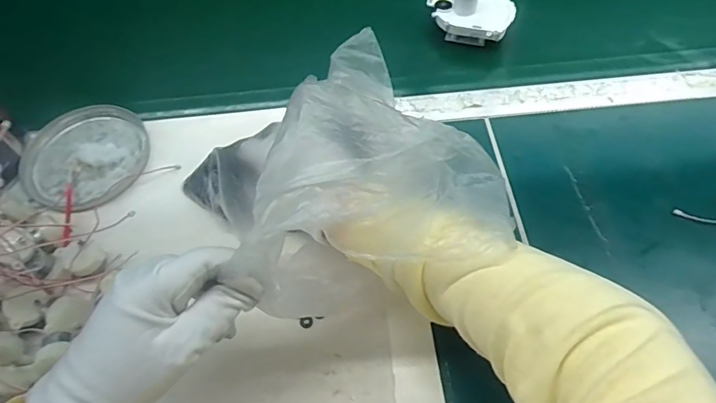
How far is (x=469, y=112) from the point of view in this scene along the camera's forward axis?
20.00 inches

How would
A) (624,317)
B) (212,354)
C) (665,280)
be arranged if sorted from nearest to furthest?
(624,317) → (212,354) → (665,280)

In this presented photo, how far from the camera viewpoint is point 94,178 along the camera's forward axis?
47.0 centimetres

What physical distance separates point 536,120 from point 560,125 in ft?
0.079

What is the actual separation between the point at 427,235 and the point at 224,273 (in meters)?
0.127

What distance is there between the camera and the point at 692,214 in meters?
0.427

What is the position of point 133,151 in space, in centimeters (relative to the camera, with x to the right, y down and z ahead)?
(-23.8, -5.3, 48.7)

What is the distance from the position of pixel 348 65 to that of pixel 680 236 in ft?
1.072

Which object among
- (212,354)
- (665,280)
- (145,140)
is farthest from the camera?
(145,140)

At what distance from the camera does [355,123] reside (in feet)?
0.991

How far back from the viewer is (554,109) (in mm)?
506

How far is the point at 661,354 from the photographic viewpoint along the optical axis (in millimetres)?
226

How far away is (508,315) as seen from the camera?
0.866 ft

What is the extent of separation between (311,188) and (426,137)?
9.5cm

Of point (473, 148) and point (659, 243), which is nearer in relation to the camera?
point (473, 148)

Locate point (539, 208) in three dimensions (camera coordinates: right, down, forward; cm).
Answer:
(16.8, 0.6, 44.1)

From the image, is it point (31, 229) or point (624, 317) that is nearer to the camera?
point (624, 317)

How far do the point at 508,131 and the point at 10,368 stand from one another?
1.625 ft

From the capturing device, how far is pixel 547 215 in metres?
0.436

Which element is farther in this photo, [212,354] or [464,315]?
[212,354]

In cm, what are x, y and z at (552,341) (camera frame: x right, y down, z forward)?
(10.1, 7.3, 25.0)

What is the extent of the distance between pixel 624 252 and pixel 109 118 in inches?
20.78

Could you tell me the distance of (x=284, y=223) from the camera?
0.255 meters
